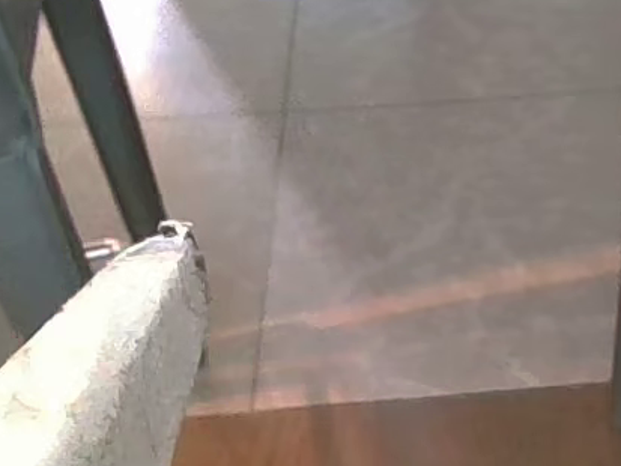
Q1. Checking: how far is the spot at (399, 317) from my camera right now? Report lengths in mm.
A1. 1094 millimetres.

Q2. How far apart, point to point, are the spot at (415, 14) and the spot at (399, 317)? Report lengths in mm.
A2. 770 millimetres.

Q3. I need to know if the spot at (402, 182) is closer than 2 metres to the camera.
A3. Yes.

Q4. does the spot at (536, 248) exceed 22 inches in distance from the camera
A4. Yes.

